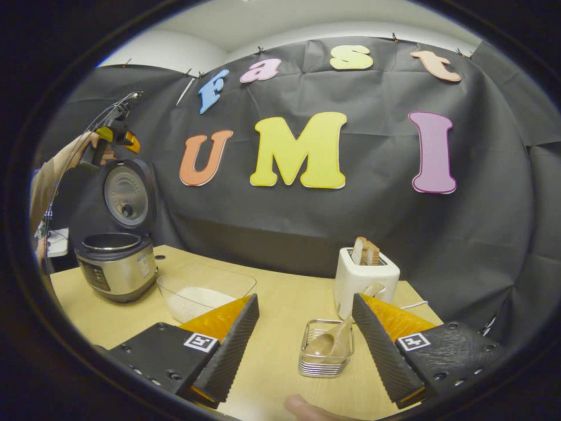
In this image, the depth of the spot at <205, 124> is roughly 86.3 cm.
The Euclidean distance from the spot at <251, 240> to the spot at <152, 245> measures 35.9 cm.
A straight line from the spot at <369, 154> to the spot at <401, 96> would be 31.6 cm long.
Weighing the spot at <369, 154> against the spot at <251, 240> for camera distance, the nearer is the spot at <369, 154>.
